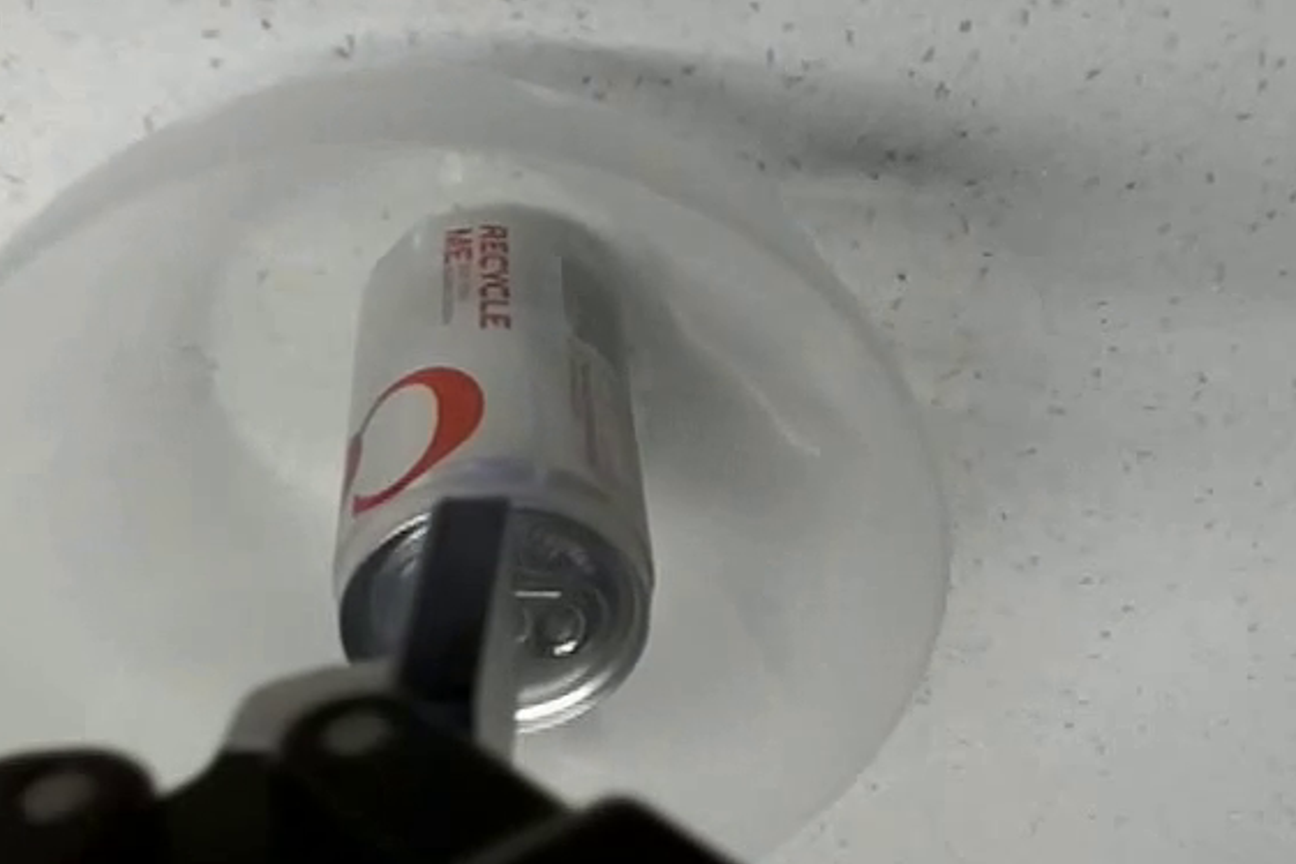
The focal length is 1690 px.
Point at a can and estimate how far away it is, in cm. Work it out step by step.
Pixel: (486, 377)
Opposite edges: (348, 451), (640, 479)
Size in pixels = sqrt((640 - 348)**2 + (479 - 451)**2) = 293 px
Actual size ~ 5.3 cm
Distance = focal length * actual size / size in pixels = 1690 * 5.3 / 293 = 30.6 cm
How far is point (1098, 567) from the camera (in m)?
0.439
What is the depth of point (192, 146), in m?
0.269
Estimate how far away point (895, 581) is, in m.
0.336
